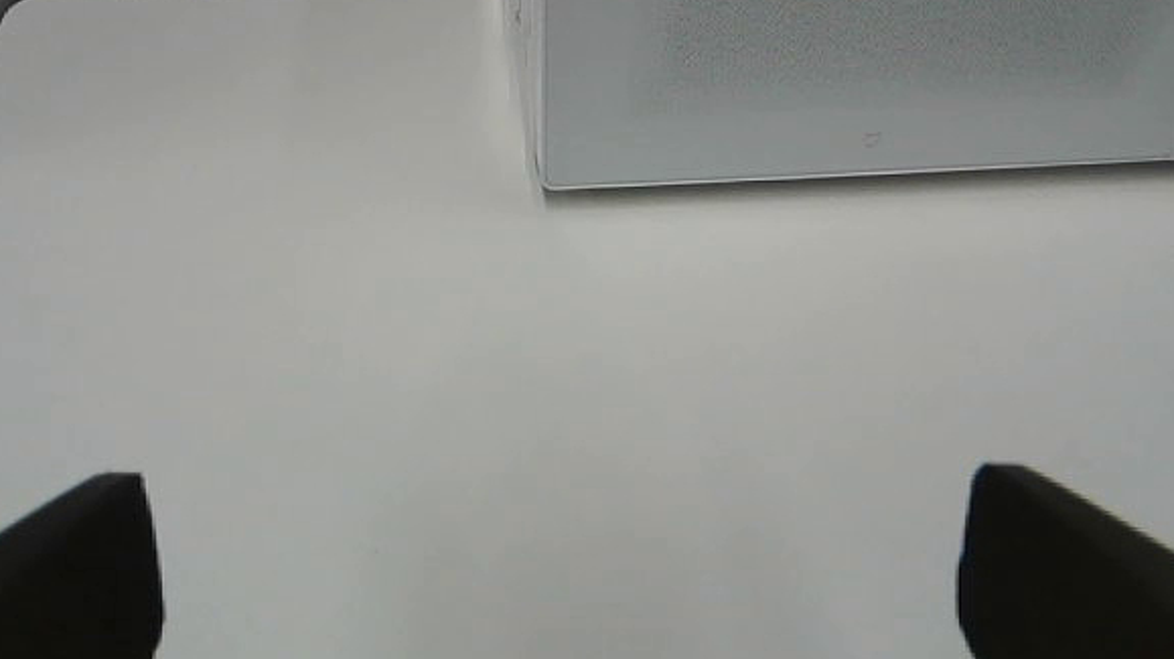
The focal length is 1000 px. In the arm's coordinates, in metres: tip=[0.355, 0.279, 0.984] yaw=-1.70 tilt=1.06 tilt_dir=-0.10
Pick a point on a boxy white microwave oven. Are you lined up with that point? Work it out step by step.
Boxy white microwave oven: pixel (747, 11)
Where the gripper would land if lowered straight down: below the picture
Gap right in the picture ~ 0.074 m
Gap up in the picture ~ 0.315 m
Picture right, in the arm's axes = (cos(yaw), sin(yaw)) = (cos(-1.70), sin(-1.70)) = (-0.129, -0.992)
Picture up, in the arm's axes = (-sin(yaw), cos(yaw)) = (0.992, -0.129)
Move = gap right * picture right + gap up * picture up = 0.074 * (-0.129, -0.992) + 0.315 * (0.992, -0.129) = (0.303, -0.114) m
Target = tip + move = (0.355, 0.279) + (0.303, -0.114) = (0.658, 0.165) m
Distance to move = sqrt(0.303**2 + (-0.114)**2) = 0.324 m
Lined up (within 0.02 m)? 0.324 >= 0.02, so no
